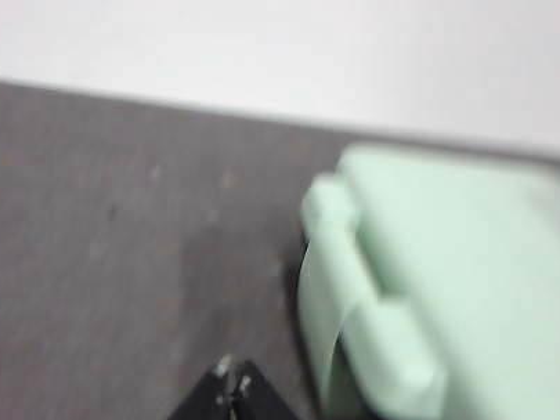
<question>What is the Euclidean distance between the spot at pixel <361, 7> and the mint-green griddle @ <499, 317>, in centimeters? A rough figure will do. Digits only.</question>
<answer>51</answer>
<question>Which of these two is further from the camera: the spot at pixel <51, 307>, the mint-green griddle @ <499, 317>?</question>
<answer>spot at pixel <51, 307></answer>
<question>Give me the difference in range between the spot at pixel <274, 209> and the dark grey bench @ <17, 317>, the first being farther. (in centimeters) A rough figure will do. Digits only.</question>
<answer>18</answer>
